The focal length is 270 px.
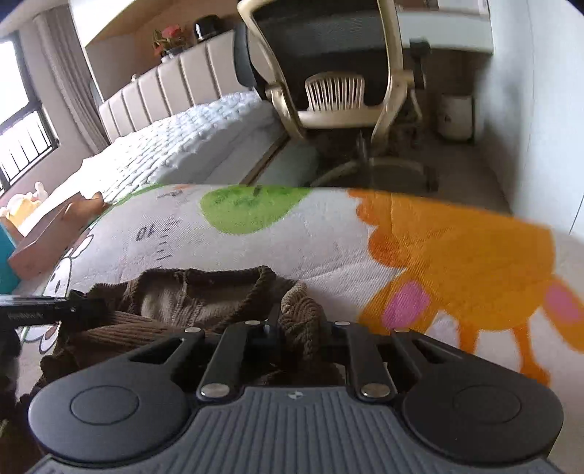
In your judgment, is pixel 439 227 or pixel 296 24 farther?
pixel 296 24

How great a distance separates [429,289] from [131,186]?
0.61 metres

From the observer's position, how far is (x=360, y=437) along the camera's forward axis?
1.67 inches

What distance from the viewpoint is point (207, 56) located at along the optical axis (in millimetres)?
1057

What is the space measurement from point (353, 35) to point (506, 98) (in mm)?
724

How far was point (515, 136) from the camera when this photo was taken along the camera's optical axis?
0.74m

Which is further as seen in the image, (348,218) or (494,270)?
(348,218)

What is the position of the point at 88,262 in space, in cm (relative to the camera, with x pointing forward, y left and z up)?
(28.2, 28.0, -2.2)

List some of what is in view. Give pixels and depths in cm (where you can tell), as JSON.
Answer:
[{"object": "brown knitted sweater", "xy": [204, 303], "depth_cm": 16.7}, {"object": "printed play mat", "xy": [329, 241], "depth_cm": 19.9}, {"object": "cardboard box", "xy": [55, 230]}, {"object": "white quilted cover", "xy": [190, 146], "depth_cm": 60.7}, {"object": "cream office chair", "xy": [336, 95], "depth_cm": 74.5}]

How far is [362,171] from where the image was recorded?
3.681 ft

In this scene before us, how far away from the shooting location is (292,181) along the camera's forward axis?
3.434 feet

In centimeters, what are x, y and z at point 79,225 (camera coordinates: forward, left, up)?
(42.9, 45.8, 4.3)

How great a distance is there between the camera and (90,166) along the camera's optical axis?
3.541ft

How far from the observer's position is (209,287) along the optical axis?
0.605ft

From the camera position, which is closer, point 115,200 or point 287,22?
point 115,200

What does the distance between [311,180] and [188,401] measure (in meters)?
1.16

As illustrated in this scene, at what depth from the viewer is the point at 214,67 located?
1093 mm

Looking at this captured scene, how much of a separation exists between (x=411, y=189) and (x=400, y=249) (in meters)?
1.03
